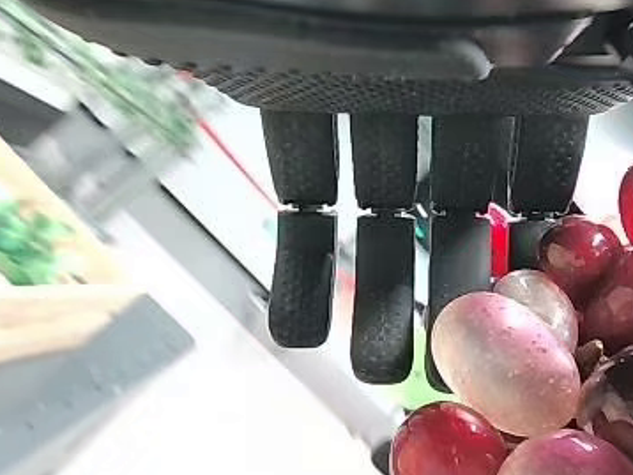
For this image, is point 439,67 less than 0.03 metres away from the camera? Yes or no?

No.

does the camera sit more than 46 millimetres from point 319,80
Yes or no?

Yes.

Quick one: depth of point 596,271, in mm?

105 millimetres.

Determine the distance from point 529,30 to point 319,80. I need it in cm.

4.0 centimetres.

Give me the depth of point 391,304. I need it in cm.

14.5 centimetres.

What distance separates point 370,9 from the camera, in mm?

54 millimetres.

